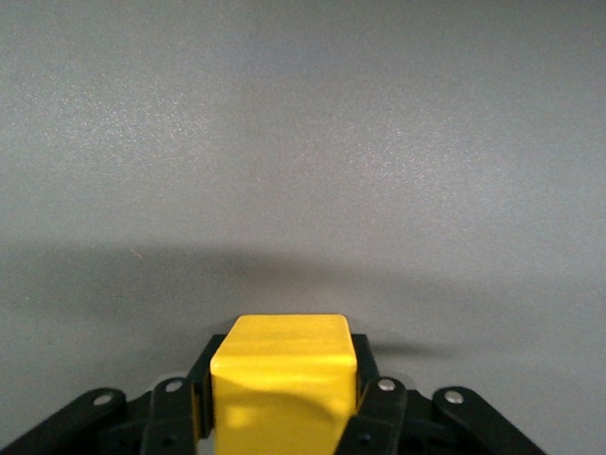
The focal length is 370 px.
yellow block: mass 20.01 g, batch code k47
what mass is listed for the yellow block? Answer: 20.01 g
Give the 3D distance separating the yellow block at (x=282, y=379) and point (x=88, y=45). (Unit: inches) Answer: ~6.5 in
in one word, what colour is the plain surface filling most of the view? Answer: grey
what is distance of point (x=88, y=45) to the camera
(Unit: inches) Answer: ~6.4 in
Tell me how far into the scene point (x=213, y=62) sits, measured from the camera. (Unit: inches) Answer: ~6.5 in
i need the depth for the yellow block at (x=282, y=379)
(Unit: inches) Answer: ~4.8 in
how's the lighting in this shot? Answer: it's fairly dim and uneven, with soft shadows and a darker area toward the top.
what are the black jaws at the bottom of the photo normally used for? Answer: gripping and holding things
